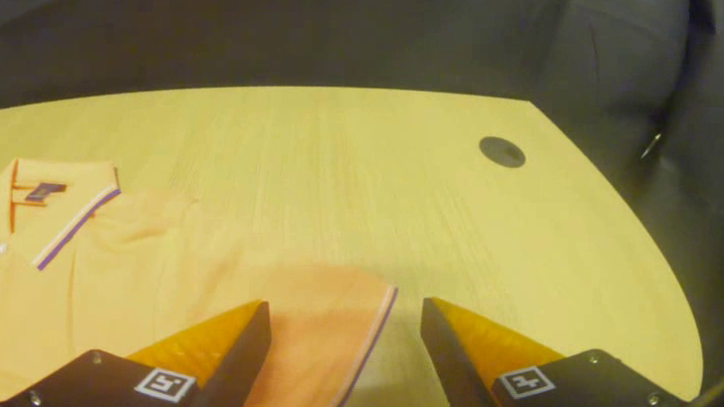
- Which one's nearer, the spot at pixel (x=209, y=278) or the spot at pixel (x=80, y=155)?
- The spot at pixel (x=209, y=278)
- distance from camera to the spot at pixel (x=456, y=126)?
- 34.3 centimeters
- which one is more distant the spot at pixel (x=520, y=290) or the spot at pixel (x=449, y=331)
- The spot at pixel (x=520, y=290)
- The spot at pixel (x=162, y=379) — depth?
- 6.6 centimeters
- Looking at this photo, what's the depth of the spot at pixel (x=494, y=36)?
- 35.5 centimeters
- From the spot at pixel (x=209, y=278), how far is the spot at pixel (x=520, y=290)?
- 20.9 centimeters
